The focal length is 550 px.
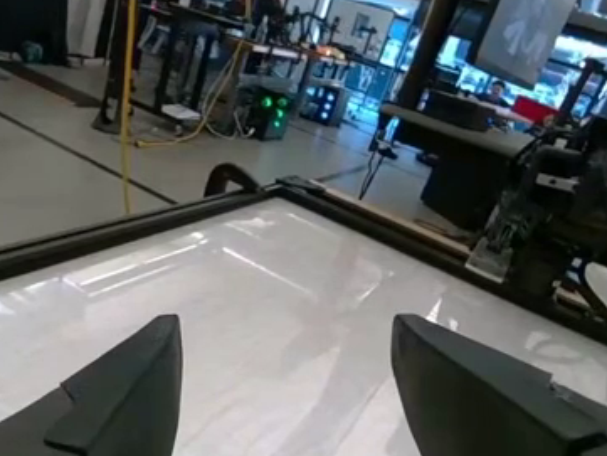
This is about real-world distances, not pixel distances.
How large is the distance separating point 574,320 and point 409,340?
26.11 inches

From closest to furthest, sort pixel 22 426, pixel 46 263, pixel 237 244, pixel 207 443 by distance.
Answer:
pixel 22 426
pixel 207 443
pixel 46 263
pixel 237 244

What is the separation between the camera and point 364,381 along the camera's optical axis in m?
0.431

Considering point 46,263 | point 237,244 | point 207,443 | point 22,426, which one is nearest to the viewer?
point 22,426

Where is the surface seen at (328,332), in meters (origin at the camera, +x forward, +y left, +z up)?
(0.486, -0.021, -0.093)

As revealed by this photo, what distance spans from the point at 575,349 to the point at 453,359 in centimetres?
61.4

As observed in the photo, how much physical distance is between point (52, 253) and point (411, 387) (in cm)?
41.4

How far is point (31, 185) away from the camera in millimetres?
2473

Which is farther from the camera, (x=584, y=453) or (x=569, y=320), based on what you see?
(x=569, y=320)

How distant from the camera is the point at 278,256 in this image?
0.607 m

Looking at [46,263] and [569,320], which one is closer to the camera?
[46,263]

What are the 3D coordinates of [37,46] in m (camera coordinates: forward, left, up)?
(4.628, 2.354, 1.615)

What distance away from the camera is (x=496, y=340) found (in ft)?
1.891

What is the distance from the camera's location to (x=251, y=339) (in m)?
0.435

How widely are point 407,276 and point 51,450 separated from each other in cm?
62.6

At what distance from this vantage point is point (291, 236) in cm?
67.3

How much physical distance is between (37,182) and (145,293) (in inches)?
93.95

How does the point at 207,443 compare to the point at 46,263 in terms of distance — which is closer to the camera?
the point at 207,443

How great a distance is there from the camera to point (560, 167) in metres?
0.577

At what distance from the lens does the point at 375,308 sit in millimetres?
558

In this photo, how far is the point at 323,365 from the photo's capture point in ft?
1.421

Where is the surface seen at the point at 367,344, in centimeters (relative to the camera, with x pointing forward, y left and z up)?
(48.7, -5.5, -10.3)
